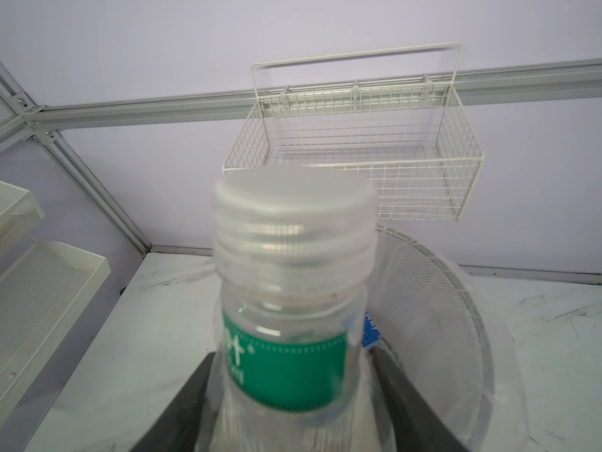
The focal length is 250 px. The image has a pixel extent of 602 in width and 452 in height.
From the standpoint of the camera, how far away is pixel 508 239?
20.96 inches

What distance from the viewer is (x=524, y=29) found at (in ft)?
0.951

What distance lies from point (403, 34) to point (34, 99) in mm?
665

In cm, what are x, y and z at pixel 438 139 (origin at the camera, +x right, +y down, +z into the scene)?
(21.0, -12.5, 39.1)

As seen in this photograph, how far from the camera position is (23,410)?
51.0 cm

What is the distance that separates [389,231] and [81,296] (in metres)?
0.553

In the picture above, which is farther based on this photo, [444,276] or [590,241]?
[590,241]

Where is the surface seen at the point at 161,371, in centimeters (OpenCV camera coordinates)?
(-29.5, 28.6, 53.5)

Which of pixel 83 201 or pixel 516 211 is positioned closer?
pixel 516 211

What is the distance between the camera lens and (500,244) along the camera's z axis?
1.791 feet

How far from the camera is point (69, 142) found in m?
0.537

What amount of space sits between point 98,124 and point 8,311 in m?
0.364

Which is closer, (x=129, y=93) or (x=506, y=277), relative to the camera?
(x=129, y=93)

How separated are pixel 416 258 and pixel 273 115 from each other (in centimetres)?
28.2

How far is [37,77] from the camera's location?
17.21 inches

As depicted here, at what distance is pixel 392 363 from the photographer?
8.5 cm

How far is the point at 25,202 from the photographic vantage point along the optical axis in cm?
37.4
